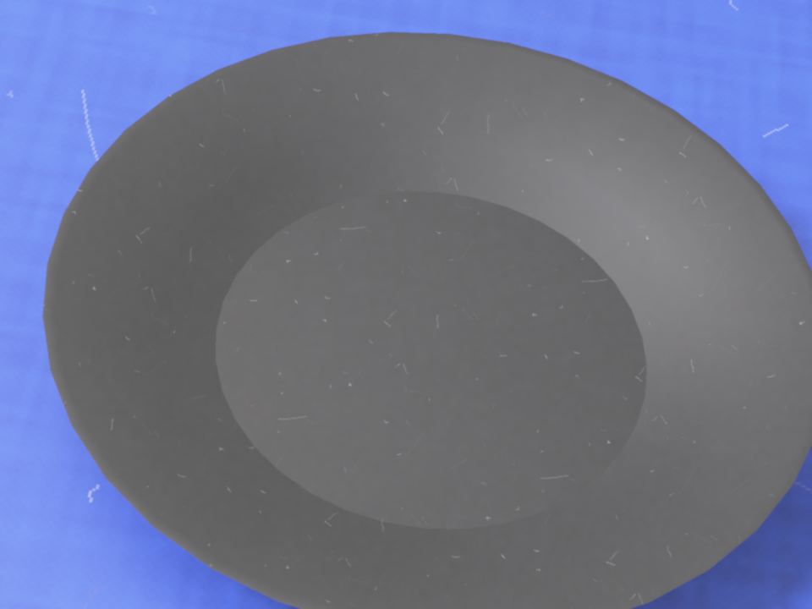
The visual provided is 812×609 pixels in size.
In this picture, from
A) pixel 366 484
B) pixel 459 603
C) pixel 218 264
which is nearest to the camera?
pixel 459 603

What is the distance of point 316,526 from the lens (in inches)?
18.53

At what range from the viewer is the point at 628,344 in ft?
1.710

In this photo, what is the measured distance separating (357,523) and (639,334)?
98 millimetres

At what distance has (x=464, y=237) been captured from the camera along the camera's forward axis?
21.29 inches

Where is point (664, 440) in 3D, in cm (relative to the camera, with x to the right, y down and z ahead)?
(6.5, 3.4, 49.7)

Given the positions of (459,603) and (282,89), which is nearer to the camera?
(459,603)

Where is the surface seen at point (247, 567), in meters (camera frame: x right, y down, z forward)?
(-0.035, 0.059, 0.444)

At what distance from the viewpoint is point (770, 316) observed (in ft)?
1.678

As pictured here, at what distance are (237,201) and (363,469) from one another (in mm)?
90

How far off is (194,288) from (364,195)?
0.196 feet

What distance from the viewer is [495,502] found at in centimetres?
48.5

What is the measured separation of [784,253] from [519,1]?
138 millimetres

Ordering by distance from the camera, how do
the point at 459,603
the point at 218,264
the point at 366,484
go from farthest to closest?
1. the point at 218,264
2. the point at 366,484
3. the point at 459,603

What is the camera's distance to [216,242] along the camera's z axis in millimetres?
527

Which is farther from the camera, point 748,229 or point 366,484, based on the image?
point 748,229

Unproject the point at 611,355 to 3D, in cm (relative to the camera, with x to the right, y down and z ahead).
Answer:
(5.3, 1.3, 51.8)

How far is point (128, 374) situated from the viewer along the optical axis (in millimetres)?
486

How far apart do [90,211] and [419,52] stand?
10.9cm

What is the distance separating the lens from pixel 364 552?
1.527 ft

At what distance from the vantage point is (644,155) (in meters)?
0.547

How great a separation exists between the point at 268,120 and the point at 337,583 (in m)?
0.151

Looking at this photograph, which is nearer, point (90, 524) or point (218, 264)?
point (90, 524)
